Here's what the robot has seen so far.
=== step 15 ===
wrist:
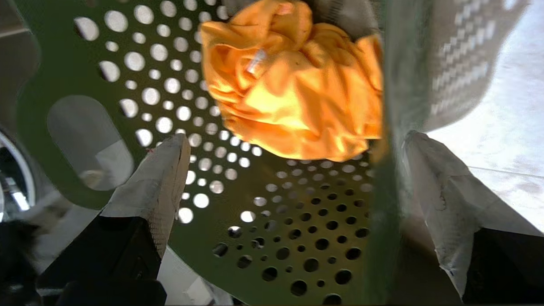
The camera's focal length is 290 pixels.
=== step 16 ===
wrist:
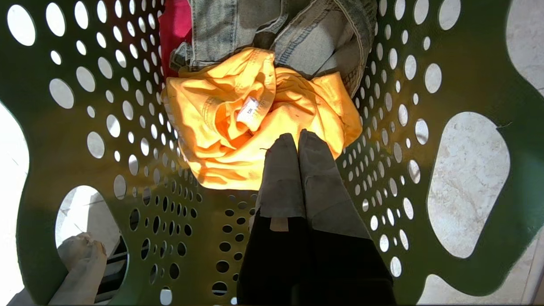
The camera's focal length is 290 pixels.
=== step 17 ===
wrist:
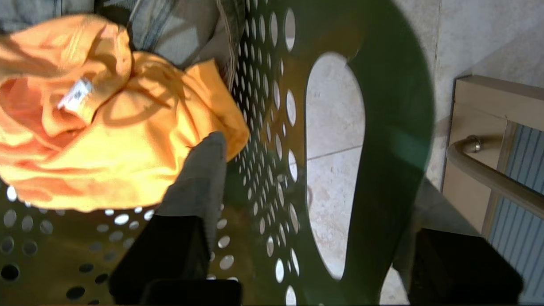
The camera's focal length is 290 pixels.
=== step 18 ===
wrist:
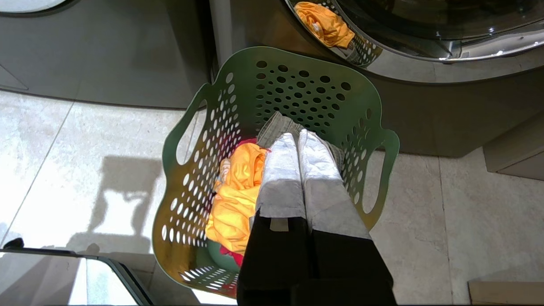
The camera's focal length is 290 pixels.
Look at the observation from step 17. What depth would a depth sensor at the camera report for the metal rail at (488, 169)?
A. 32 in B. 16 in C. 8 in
B.
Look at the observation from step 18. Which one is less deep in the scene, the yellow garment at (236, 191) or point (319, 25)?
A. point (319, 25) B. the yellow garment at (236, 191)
A.
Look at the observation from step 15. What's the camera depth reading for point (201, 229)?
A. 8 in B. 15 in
B.
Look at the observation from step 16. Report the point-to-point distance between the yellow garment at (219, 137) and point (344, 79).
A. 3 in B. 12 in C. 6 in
C.
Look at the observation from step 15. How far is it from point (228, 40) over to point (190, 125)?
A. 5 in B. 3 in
A.
